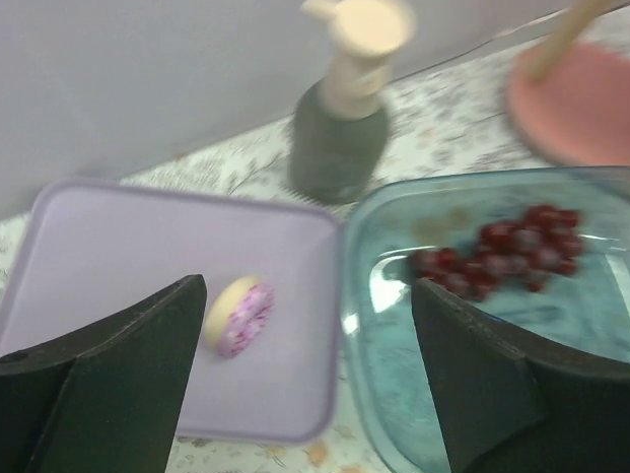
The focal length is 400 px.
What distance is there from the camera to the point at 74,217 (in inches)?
15.16

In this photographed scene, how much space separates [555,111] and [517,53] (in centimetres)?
11.3

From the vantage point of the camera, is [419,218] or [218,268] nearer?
[218,268]

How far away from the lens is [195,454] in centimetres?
33.3

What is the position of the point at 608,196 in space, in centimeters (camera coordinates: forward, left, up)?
(46.0, -34.0, 4.6)

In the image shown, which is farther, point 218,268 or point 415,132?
point 415,132

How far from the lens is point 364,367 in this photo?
0.296 m

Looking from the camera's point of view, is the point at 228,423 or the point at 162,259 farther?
the point at 162,259

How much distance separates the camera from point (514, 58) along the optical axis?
1.696ft

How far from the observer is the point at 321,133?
0.314 m

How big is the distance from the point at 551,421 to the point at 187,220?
1.230 ft

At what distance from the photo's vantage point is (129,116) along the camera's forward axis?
0.360 meters

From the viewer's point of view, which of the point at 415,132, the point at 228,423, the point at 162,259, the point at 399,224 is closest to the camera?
the point at 228,423

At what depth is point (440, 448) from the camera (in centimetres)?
35.3

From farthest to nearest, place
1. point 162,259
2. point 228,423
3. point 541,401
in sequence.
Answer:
point 162,259
point 228,423
point 541,401

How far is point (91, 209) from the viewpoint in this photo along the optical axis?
38.9 centimetres

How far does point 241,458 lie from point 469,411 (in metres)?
0.297

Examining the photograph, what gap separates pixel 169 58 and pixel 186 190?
0.126 m

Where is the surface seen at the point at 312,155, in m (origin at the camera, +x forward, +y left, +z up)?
(0.342, 0.002, 0.069)

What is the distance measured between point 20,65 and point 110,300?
201mm

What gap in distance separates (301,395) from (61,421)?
1.019ft

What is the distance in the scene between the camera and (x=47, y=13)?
252 mm

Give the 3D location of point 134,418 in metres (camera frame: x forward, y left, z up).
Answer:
(0.092, 0.042, -0.043)
